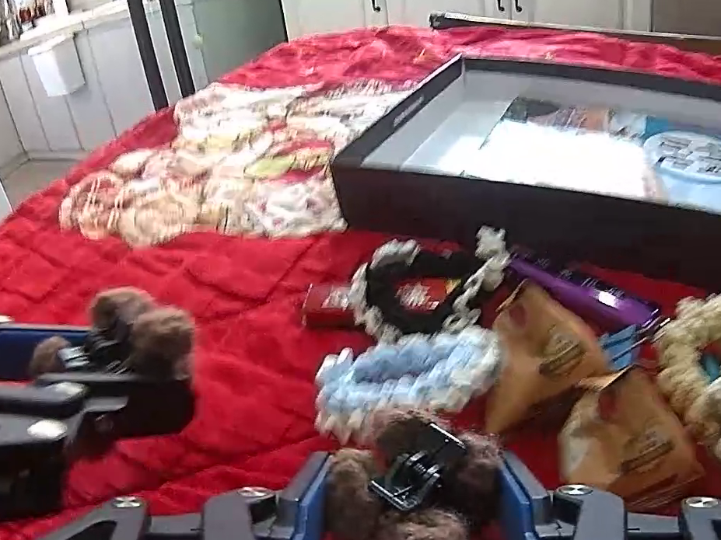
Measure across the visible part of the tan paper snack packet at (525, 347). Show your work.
Actual size ≈ 3.8 cm
Endpoints: (505, 302), (551, 402)
Size in the image = √((551 − 505)² + (402 − 302)²) = 110 px
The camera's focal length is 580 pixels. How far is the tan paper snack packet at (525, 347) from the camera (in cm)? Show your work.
Depth = focal length × actual size / size in the image = 580 × 3.8 / 110 = 20.0 cm
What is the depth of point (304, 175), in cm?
38.4
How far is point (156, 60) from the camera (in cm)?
164.9
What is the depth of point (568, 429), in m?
0.17
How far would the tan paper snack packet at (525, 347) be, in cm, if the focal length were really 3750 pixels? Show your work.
Depth = focal length × actual size / size in the image = 3750 × 3.8 / 110 = 129.5 cm
